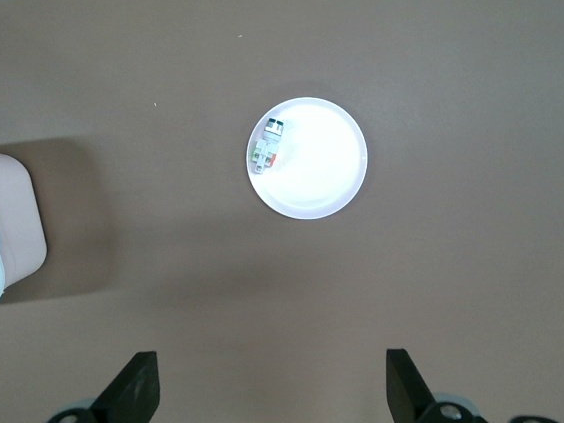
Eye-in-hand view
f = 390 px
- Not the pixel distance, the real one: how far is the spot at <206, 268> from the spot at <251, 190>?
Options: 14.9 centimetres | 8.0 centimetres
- 14.9 centimetres
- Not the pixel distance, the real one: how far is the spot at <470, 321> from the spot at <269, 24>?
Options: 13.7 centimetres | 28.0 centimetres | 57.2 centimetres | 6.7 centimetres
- 57.2 centimetres
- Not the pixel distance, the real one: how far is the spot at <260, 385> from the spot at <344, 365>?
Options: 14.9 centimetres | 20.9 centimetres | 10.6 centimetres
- 14.9 centimetres
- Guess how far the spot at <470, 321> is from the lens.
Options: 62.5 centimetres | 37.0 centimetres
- 62.5 centimetres
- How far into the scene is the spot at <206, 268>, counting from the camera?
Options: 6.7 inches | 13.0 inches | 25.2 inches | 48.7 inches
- 25.2 inches
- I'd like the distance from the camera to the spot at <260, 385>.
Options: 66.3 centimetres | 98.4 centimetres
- 66.3 centimetres
